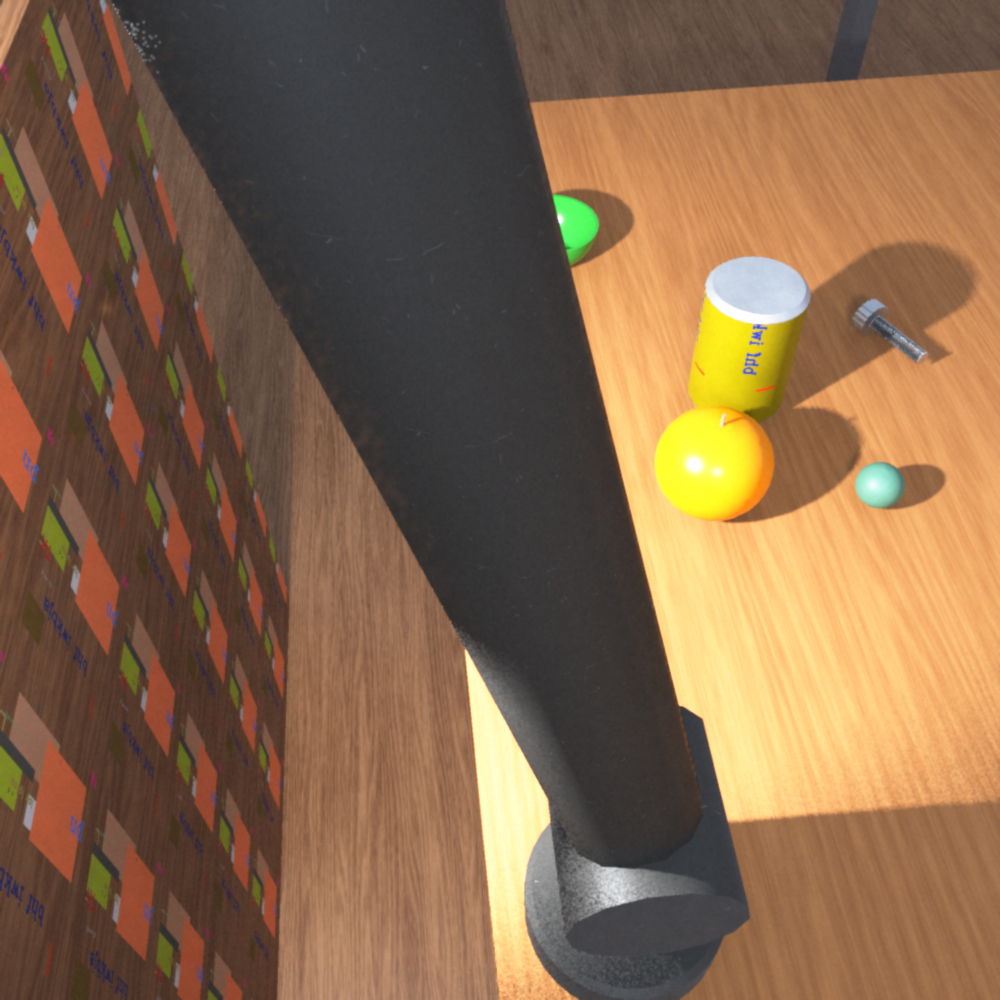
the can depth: 0.721 m
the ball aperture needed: 0.032 m
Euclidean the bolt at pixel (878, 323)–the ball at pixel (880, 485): 0.190 m
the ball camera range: 0.715 m
